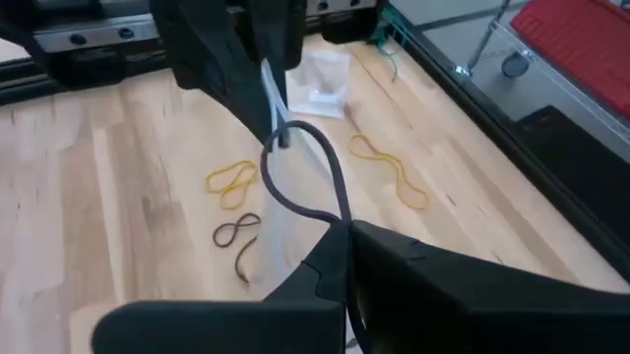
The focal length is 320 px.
- The point at x=108, y=171 is how far from the point at x=548, y=221 in centimeters? Round it.
- From the point at x=548, y=221 to the point at x=108, y=171 it is 58 cm.
- The point at x=45, y=173 is how far from the point at x=11, y=89 in centimeters? Round it.
- From the point at x=11, y=89 to the point at x=45, y=173 it is 16 cm.
- The point at x=31, y=110 is how far from the point at x=444, y=223 in centimeters? Round it.
- From the point at x=444, y=223 to the point at x=31, y=110 it is 60 cm.
- Tell me if the point at x=31, y=110 is farther away than the point at x=142, y=29. Answer yes or no.
- Yes
- For this image, determine the depth of the point at x=11, y=89. Give it in centimeters. Round it.
- As far as I can tell, the point at x=11, y=89 is 46 cm from the camera.
- So how far away from us is the point at x=444, y=223 in this picture in centimeters? Round it.
- The depth of the point at x=444, y=223 is 40 cm.
- Work out how far the point at x=45, y=173 is from the camera's viewpoint. Give it in centimeters. Round it.
- From the viewpoint of this photo, the point at x=45, y=173 is 41 cm away.
